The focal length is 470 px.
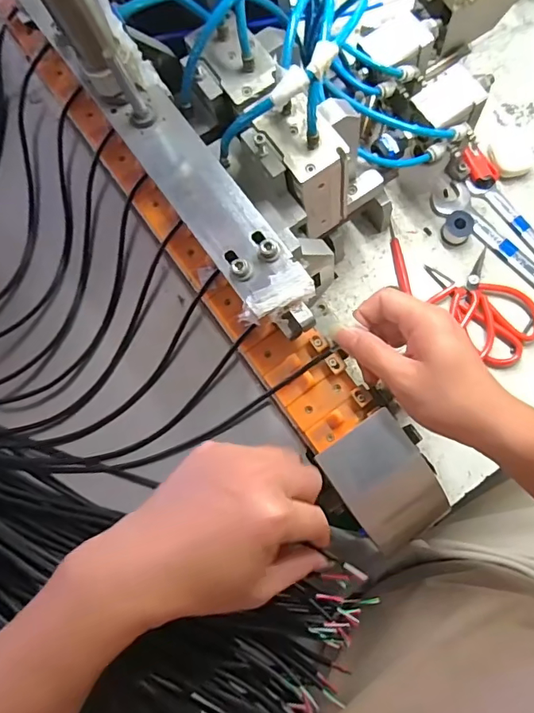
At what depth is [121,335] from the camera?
380 millimetres

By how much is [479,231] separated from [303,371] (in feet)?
0.90

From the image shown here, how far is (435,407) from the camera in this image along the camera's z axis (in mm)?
282

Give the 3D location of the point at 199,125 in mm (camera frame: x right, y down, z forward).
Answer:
(-47, -172, 361)

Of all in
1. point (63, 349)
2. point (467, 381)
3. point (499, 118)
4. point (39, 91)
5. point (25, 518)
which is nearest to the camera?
point (467, 381)

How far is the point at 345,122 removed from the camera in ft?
1.07

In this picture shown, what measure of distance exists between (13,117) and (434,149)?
0.36 m

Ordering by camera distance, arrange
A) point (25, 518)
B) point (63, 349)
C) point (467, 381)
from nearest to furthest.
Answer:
point (467, 381)
point (25, 518)
point (63, 349)

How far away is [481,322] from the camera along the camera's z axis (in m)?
0.45

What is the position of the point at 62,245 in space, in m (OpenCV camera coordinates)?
(-0.159, -0.089, 0.403)

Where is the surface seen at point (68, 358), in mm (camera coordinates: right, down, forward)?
(-145, 1, 381)

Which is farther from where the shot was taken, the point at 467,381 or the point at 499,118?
the point at 499,118

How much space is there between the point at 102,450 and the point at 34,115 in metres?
0.29

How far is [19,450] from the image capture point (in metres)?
0.37

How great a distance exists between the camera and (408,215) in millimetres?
491

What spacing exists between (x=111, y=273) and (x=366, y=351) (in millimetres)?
212

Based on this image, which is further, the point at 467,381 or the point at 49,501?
the point at 49,501

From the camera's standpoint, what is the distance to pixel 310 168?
314 mm

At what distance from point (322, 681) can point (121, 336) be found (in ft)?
0.92

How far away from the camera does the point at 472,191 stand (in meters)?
0.48

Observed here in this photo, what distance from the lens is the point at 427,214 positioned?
0.49 m

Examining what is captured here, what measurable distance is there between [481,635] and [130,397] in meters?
0.30

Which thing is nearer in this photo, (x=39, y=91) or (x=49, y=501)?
(x=49, y=501)
